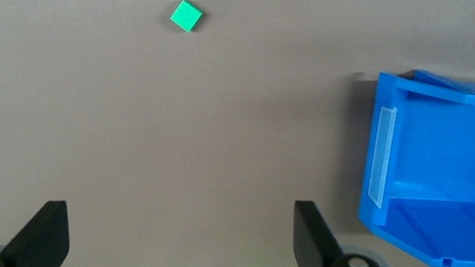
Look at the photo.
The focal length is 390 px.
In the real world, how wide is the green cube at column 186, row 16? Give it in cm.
Approx. 4 cm.
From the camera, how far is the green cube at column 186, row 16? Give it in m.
Approx. 0.56 m.
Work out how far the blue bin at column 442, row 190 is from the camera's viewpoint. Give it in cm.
Approx. 64 cm.
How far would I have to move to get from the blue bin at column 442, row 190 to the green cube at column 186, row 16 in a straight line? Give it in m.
Approx. 0.51 m.
